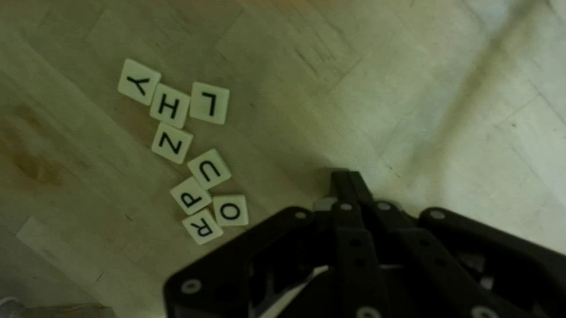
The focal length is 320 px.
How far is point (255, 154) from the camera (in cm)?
17.7
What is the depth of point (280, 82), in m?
0.163
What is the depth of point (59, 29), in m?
0.168
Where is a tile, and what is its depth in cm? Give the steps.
Position in the image: (140, 78)
Opposite edges: (121, 74), (155, 89)
Size in the image = √((155 − 121)² + (89 − 74)²) = 37 px
True size ≈ 1.9 cm
Distance = focal length × true size / size in the image = 320 × 1.9 / 37 = 16.4 cm
